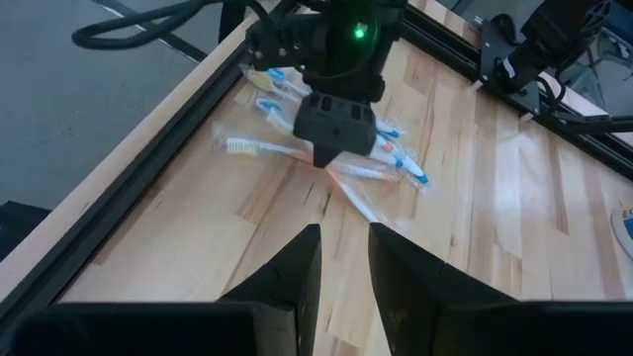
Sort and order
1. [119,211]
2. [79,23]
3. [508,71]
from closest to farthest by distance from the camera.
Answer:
[119,211] < [508,71] < [79,23]

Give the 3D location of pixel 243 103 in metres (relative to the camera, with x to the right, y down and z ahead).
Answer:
(-0.082, -0.085, 0.349)

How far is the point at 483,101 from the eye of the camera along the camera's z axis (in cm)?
53.2

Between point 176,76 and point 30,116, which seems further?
point 176,76

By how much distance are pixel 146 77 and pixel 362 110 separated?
1375 mm

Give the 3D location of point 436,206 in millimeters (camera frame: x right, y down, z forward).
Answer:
(142, 30, 384)

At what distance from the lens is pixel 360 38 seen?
23.2 centimetres

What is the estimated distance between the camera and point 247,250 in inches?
10.95

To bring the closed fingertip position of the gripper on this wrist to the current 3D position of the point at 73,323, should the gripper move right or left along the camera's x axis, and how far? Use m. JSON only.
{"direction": "left", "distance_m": 0.037}

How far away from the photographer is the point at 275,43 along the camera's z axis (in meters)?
0.243

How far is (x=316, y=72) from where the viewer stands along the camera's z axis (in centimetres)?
25.8

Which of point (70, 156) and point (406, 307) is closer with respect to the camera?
point (406, 307)

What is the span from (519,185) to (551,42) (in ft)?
0.703

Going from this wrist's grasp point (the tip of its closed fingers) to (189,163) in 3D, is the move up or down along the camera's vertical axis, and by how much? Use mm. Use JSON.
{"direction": "up", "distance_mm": 35}

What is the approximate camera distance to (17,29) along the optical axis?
1.212 metres

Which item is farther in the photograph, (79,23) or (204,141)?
(79,23)

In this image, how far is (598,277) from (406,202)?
0.308 m

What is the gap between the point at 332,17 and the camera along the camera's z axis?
0.232 m

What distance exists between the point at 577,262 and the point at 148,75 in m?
1.491

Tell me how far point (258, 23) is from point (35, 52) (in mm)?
1438

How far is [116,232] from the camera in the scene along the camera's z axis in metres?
0.247

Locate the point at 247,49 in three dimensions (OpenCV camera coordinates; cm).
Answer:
(-8.2, -15.2, 37.1)

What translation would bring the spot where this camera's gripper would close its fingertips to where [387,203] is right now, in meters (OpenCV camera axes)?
(0.066, 0.006, 0.249)

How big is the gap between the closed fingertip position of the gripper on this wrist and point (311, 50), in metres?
0.183

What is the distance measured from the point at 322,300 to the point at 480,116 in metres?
0.399

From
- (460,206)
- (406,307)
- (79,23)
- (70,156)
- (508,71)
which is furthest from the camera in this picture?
(79,23)

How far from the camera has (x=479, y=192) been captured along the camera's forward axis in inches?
16.69
